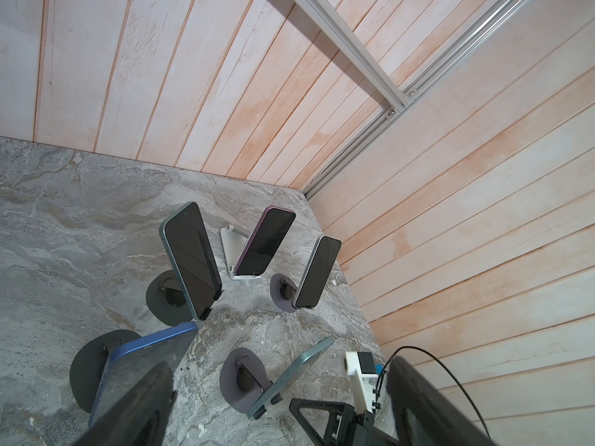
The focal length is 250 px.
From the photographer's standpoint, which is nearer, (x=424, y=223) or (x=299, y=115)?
(x=299, y=115)

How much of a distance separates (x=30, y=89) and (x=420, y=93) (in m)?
0.794

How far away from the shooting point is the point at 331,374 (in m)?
0.524

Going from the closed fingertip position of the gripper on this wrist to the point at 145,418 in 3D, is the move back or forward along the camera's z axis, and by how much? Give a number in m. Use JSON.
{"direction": "back", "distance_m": 0.023}

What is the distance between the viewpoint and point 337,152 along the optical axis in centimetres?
82.4

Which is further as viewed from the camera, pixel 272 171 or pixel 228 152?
pixel 272 171

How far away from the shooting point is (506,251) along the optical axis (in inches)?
23.96

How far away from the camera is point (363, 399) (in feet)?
1.162

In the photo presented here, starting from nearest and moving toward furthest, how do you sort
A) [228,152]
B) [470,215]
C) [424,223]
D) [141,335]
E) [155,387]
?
[155,387], [141,335], [228,152], [470,215], [424,223]

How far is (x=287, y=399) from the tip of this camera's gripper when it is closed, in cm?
40.4

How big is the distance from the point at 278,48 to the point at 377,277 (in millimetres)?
622

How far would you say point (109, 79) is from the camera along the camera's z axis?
1.182ft

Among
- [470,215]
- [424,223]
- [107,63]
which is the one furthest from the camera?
[424,223]

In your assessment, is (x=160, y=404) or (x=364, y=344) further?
(x=364, y=344)

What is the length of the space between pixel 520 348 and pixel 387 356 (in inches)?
12.10

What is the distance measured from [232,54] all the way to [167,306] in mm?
400

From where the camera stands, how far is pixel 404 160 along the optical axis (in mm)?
738

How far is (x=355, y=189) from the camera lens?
0.826m

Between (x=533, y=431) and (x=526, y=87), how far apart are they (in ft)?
2.298

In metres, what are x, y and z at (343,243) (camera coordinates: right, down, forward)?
(0.150, 0.067, 0.854)

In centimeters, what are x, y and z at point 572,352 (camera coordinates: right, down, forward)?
(55.7, 24.7, 54.3)

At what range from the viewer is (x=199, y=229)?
33.3cm

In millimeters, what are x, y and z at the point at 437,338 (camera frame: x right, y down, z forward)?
(370, 289, 686)

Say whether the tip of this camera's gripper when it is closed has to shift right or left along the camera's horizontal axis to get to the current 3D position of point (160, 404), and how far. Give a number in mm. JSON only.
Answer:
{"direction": "left", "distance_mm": 38}

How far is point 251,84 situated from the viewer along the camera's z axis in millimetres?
488

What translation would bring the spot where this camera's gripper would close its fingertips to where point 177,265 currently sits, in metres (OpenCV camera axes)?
(-0.139, -0.005, 0.199)

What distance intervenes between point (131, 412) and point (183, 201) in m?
0.475
